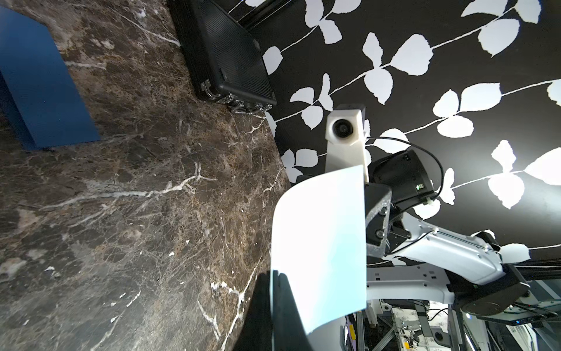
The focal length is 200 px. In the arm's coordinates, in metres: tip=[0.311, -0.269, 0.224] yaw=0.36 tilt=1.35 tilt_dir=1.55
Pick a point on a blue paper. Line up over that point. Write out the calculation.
Blue paper: pixel (43, 107)
Going straight down, the gripper lands at: (82, 306)
Gap right in the picture ≈ -0.110 m
Gap up in the picture ≈ 0.143 m
Picture right, in the arm's axes = (cos(yaw), sin(yaw)) = (cos(0.36), sin(0.36)) = (0.936, 0.352)
Picture up, in the arm's axes = (-sin(yaw), cos(yaw)) = (-0.352, 0.936)
Move = gap right × picture right + gap up × picture up = -0.110 × (0.936, 0.352) + 0.143 × (-0.352, 0.936) = (-0.153, 0.095) m
New position = tip + move = (0.311, -0.269) + (-0.153, 0.095) = (0.158, -0.174) m
Length of the move = √((-0.153)² + 0.095²) = 0.180 m
Lined up before the move (within 0.02 m)? 0.180 ≥ 0.02, so no
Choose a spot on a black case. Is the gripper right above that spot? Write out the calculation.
Black case: pixel (223, 55)
Going straight down, the gripper lands at: (82, 306)
Gap right in the picture ≈ 0.009 m
Gap up in the picture ≈ 0.404 m
Picture right, in the arm's axes = (cos(yaw), sin(yaw)) = (cos(0.36), sin(0.36)) = (0.936, 0.352)
Picture up, in the arm's axes = (-sin(yaw), cos(yaw)) = (-0.352, 0.936)
Move = gap right × picture right + gap up × picture up = 0.009 × (0.936, 0.352) + 0.404 × (-0.352, 0.936) = (-0.134, 0.381) m
New position = tip + move = (0.311, -0.269) + (-0.134, 0.381) = (0.177, 0.112) m
Length of the move = √((-0.134)² + 0.381²) = 0.404 m
Lined up (within 0.02 m)? 0.404 ≥ 0.02, so no
